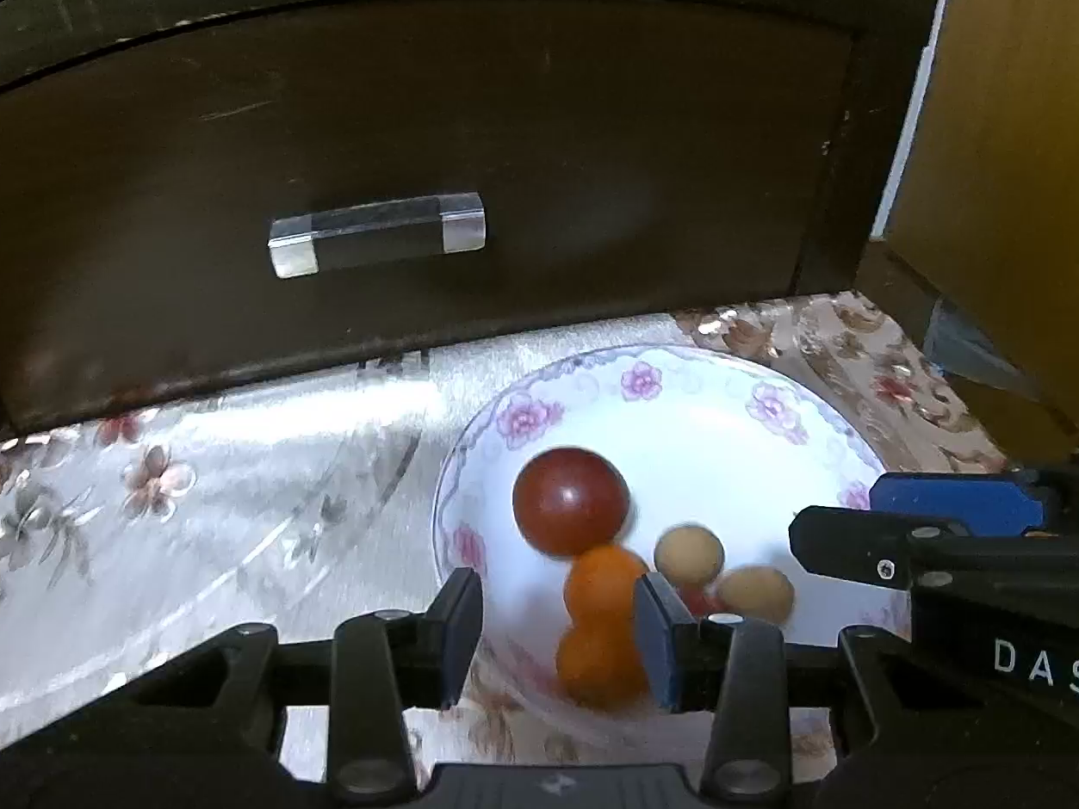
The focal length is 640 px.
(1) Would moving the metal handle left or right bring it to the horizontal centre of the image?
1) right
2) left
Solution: 1)
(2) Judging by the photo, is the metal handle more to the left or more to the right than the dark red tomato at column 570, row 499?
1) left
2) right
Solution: 1)
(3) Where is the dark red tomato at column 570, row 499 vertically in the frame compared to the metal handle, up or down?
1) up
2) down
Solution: 2)
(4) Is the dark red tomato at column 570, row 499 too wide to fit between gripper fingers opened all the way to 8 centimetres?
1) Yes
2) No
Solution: 2)
